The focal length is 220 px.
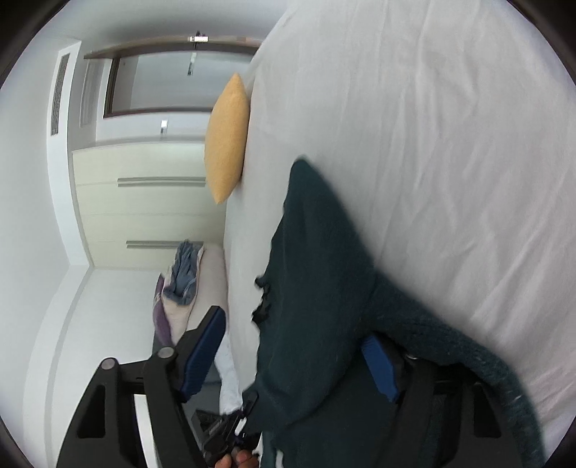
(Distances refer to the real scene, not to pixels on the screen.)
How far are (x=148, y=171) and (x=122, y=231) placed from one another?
83.4 cm

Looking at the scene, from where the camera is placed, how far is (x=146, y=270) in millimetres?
2472

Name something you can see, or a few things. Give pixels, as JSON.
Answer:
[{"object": "sweater", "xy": [317, 288]}]

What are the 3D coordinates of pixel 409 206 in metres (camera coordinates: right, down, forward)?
(0.060, -0.020, 0.097)

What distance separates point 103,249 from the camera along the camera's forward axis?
2.148 metres

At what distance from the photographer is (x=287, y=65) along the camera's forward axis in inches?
10.40

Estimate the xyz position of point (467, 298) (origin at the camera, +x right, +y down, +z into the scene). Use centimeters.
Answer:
(7.3, 2.1, 6.6)

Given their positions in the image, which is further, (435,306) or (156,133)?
(156,133)

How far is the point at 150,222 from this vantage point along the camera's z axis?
2.209 m

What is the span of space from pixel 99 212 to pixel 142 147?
0.981 meters

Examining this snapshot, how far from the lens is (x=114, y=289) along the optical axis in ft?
6.876

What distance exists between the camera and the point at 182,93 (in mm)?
2370

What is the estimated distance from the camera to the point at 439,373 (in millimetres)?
61

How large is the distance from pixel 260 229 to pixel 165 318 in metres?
1.253

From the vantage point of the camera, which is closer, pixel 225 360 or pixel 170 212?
pixel 225 360

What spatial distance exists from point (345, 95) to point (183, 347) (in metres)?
0.190

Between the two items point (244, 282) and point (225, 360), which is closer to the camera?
point (244, 282)

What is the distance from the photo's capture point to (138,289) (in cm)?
220.1
